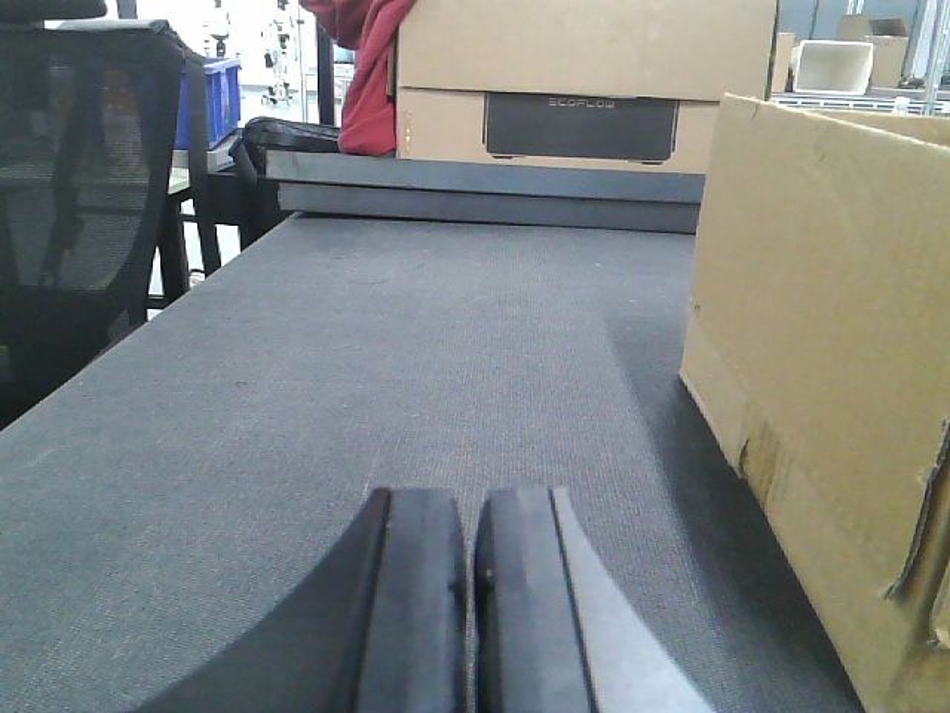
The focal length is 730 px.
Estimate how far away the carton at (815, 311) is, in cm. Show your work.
Real size: about 21.5 cm
Edges: (815, 113), (815, 609)
Apparent size = 609 - 113 = 496 px
Distance from the camera = focal length * real size / apparent size = 730 * 21.5 / 496 = 31.6 cm
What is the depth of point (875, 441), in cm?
26.3
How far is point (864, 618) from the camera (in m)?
0.271
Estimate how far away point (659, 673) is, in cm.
7.0
